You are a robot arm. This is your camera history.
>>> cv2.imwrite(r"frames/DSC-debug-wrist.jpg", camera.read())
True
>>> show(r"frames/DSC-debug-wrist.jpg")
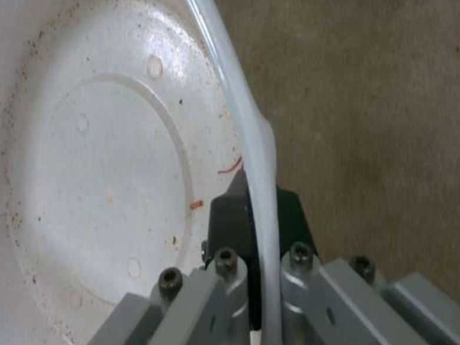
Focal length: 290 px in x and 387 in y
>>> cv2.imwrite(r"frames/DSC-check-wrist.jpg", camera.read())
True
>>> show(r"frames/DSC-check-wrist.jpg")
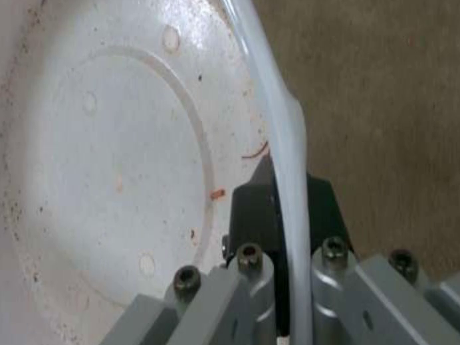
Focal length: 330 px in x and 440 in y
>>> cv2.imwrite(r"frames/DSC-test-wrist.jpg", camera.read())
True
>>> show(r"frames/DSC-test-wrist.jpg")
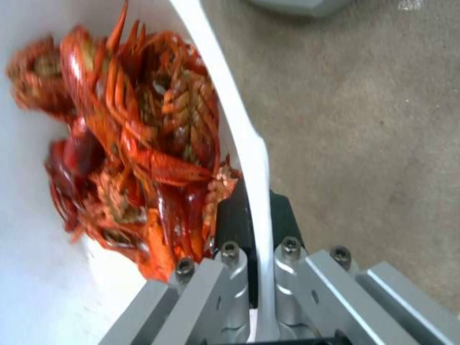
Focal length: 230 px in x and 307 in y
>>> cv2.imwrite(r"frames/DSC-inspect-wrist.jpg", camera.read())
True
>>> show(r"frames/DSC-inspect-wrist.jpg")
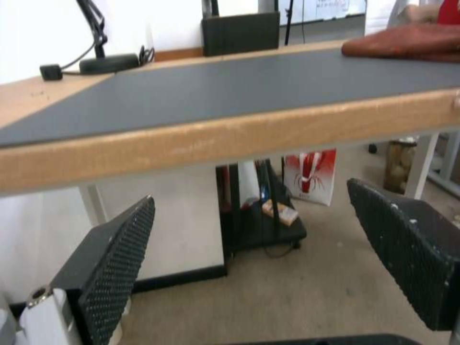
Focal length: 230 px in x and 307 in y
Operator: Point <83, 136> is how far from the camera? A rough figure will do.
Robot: approx. 19 cm
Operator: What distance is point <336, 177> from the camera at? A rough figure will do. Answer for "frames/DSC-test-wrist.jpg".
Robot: approx. 65 cm
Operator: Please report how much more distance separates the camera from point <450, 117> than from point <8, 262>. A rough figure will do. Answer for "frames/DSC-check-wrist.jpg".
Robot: approx. 39 cm
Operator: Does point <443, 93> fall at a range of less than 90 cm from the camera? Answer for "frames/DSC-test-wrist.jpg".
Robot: yep
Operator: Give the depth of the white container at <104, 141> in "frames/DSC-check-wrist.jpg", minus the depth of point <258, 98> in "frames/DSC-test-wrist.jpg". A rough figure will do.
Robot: -52 cm
